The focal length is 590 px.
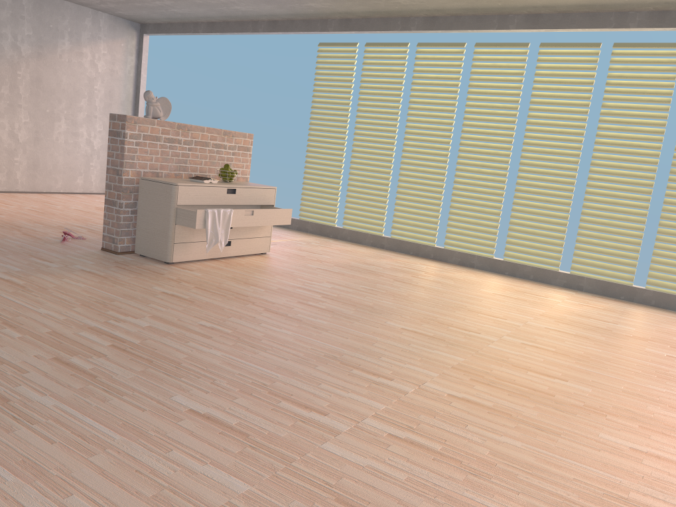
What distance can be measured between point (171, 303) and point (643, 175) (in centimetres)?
412

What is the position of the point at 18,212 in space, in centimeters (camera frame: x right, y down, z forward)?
(-323, -42, 594)

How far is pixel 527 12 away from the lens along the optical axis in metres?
5.46

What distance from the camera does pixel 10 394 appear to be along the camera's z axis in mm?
2033

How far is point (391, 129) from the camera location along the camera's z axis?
6419 millimetres

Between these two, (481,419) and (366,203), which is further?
(366,203)

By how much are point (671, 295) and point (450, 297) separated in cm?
207

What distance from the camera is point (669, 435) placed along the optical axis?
2.38 meters

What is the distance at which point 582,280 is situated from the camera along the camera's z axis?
17.8 ft

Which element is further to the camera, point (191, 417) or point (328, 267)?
point (328, 267)

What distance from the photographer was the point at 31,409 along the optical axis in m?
1.94

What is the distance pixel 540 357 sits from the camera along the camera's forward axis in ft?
10.6

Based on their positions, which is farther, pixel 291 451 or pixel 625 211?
pixel 625 211

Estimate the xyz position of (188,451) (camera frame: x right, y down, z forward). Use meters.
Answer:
(-0.46, 0.61, 1.81)

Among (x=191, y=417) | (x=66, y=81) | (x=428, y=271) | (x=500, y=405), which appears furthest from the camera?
(x=66, y=81)

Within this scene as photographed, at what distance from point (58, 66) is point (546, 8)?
5945mm

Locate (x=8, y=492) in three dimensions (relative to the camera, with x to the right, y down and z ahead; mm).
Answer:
(-840, 611, 1502)

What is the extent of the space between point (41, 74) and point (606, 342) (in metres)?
7.15

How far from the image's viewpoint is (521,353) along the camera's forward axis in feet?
10.7

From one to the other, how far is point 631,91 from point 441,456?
4380mm

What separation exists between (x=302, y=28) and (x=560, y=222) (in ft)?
12.2

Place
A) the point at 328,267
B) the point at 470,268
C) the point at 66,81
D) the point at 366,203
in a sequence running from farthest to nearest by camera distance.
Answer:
the point at 66,81, the point at 366,203, the point at 470,268, the point at 328,267

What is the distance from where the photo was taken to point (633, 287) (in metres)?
5.18
